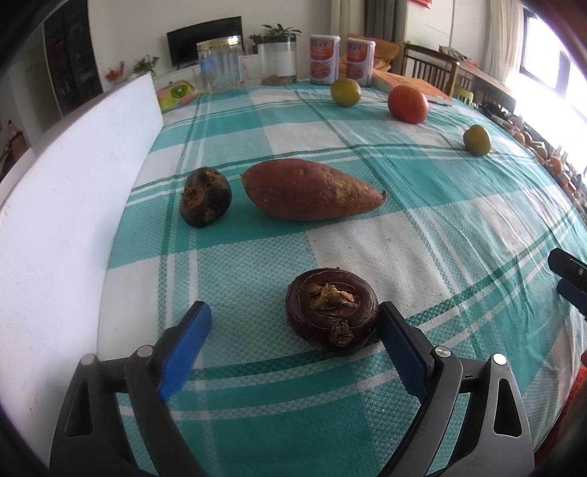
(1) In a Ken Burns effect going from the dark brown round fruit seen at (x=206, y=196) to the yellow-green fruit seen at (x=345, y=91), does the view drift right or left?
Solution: right
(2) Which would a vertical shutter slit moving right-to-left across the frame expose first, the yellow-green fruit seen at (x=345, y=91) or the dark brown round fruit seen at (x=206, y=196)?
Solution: the yellow-green fruit
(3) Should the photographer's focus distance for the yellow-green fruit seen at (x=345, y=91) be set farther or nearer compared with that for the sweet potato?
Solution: farther
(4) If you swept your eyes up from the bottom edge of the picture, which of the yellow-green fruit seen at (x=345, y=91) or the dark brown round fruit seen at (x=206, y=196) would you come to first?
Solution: the dark brown round fruit
